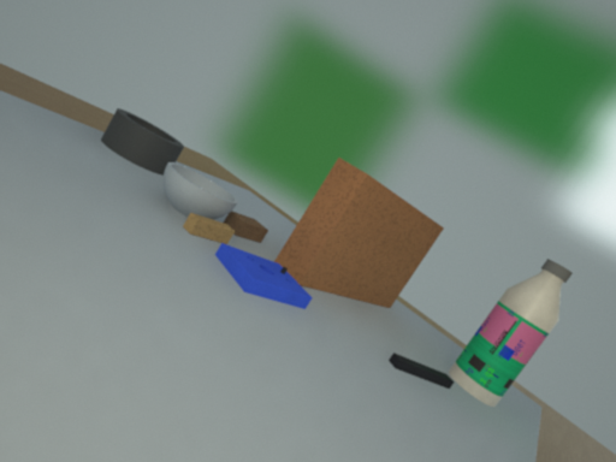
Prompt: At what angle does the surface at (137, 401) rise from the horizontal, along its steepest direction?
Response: approx. 0 deg

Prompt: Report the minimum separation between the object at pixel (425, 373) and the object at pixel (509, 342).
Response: approx. 4.2 centimetres

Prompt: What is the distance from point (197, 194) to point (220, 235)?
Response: approx. 5.1 centimetres

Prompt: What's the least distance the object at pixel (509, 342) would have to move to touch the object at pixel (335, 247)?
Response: approx. 14.2 centimetres

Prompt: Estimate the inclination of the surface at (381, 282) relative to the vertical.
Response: approx. 0 deg

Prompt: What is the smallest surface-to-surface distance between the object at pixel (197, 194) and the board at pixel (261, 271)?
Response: approx. 6.7 centimetres

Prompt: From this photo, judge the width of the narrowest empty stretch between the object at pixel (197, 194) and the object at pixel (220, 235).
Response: approx. 1.3 centimetres

